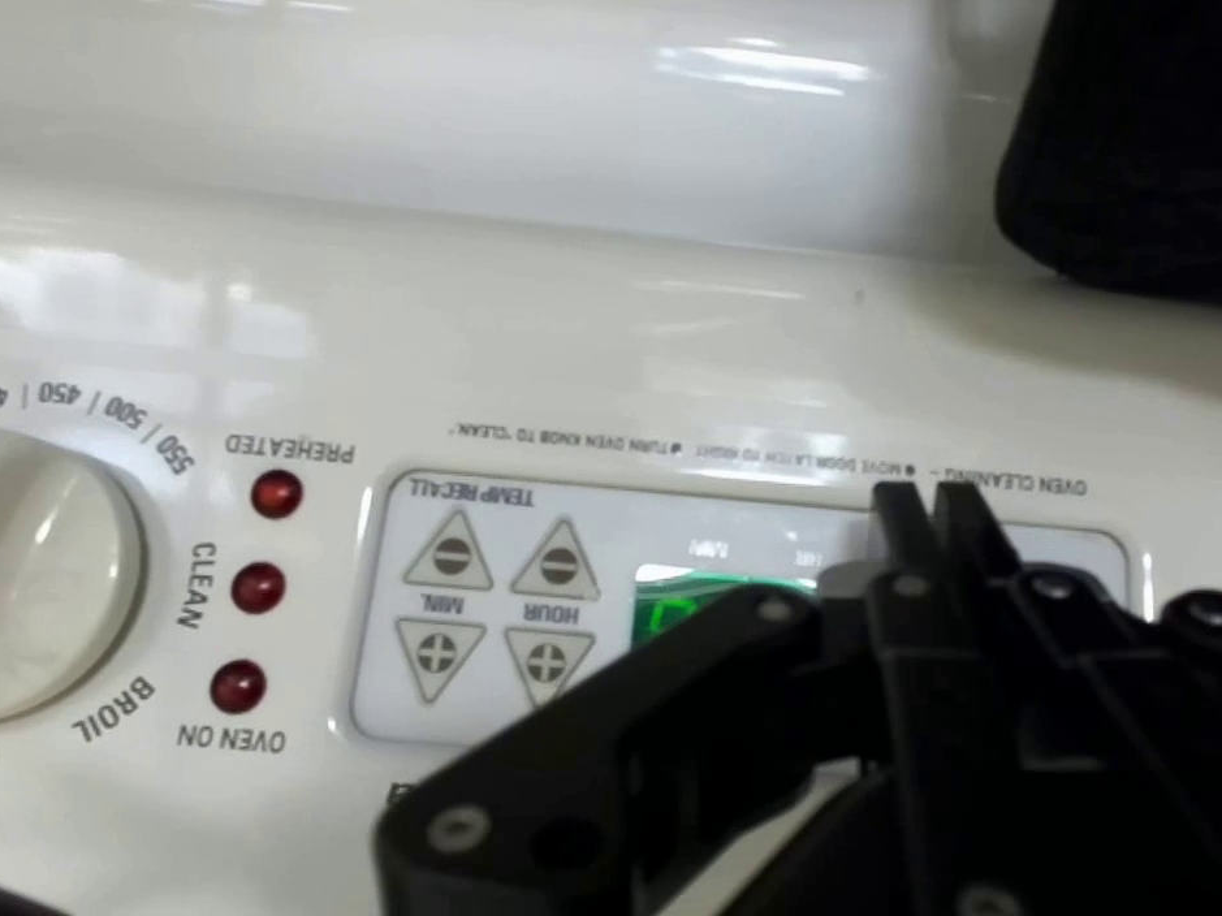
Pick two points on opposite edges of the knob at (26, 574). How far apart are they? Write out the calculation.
Actual size: about 4.7 cm
Endpoints: (26, 436), (26, 713)
Size in the image = 713 - 436 = 277 px
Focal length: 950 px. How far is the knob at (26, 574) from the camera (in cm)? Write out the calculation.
Distance from the camera = focal length * actual size / size in the image = 950 * 4.7 / 277 = 16.1 cm
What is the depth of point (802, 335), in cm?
19.2
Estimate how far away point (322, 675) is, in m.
0.17
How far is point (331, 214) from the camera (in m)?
0.20
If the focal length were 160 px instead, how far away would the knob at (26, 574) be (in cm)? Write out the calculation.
Distance from the camera = focal length * actual size / size in the image = 160 * 4.7 / 277 = 2.7 cm
